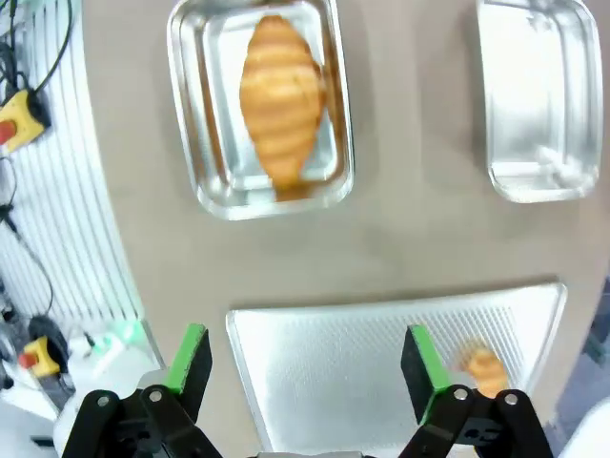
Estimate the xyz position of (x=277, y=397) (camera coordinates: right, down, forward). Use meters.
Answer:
(-0.037, 0.216, 0.425)

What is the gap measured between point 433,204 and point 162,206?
0.271 meters

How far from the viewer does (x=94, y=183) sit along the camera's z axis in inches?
18.65

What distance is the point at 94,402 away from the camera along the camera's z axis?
7.9 centimetres

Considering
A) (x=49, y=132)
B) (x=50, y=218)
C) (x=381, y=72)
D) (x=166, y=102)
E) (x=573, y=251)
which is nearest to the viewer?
(x=381, y=72)

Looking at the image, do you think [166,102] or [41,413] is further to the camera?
[41,413]

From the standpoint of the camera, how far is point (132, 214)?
340 millimetres

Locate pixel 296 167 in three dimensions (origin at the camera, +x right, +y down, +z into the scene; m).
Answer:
(-0.007, -0.057, 0.284)

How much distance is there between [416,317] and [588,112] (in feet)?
0.927

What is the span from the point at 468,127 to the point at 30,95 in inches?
24.65

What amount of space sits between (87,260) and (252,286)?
0.373 metres

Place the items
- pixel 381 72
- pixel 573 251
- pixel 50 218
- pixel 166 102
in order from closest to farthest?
pixel 381 72 → pixel 166 102 → pixel 573 251 → pixel 50 218

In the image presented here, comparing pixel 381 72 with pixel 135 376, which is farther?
pixel 135 376

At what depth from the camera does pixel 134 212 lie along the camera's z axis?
339 millimetres

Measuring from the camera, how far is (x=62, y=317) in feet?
1.939

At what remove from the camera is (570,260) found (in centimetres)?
32.3

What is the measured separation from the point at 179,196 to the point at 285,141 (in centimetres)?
13.3

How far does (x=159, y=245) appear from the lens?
35.2 cm

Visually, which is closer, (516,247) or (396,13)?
(396,13)

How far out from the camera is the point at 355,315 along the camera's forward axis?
36.5 cm

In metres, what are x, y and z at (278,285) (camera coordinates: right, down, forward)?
(-0.028, 0.053, 0.359)

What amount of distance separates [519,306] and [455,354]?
99mm

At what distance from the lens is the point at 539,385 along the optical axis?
1.316 feet
